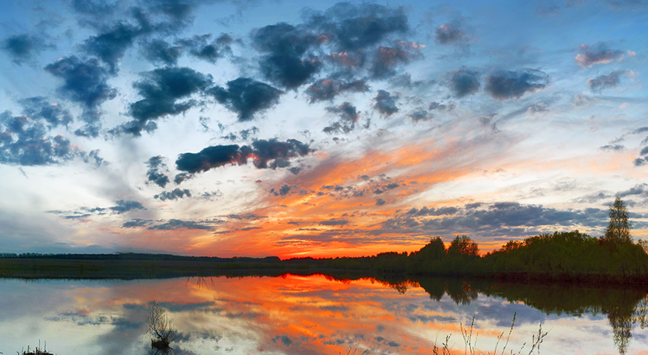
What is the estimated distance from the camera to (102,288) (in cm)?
5938

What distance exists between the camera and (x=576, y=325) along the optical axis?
29171 millimetres

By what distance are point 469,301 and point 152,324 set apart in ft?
109

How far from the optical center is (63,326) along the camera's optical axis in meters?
25.9

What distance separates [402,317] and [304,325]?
7.71 meters

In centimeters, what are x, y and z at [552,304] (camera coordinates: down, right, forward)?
(1191, 2113, 4241)

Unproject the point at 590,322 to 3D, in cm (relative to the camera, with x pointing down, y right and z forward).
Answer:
(970, 1769, 3046)

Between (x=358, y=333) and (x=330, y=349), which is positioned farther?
(x=358, y=333)

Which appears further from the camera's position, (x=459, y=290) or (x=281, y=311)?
(x=459, y=290)

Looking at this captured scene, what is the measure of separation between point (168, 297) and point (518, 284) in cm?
5970

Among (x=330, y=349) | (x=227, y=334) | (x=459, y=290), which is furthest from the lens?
(x=459, y=290)

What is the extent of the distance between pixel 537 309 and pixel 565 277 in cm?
4621

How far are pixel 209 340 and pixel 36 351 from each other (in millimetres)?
8087

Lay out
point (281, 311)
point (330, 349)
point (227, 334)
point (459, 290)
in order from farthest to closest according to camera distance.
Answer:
point (459, 290) → point (281, 311) → point (227, 334) → point (330, 349)

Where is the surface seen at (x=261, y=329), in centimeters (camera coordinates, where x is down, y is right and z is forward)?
(885, -364, 2557)

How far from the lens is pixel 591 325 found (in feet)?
95.1

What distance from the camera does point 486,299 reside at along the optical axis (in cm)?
4762

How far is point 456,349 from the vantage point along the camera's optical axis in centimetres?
1991

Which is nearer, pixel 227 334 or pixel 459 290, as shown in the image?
pixel 227 334

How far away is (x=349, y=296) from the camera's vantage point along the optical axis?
1964 inches

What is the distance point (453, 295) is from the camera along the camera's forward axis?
52.2 m

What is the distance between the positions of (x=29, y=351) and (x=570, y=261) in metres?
82.7

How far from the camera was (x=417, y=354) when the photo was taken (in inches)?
743
